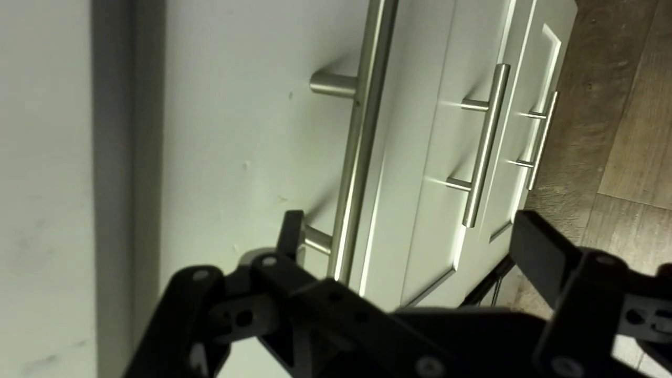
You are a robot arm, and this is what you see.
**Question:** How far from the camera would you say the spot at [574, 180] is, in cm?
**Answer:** 79.9

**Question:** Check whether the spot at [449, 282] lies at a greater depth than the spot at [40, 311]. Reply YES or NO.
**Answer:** YES

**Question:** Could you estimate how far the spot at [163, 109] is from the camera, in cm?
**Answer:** 13.1

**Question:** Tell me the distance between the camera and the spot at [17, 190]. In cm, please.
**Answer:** 10.2

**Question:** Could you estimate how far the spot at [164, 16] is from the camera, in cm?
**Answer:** 12.4

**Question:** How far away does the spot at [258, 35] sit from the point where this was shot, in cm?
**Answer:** 15.5

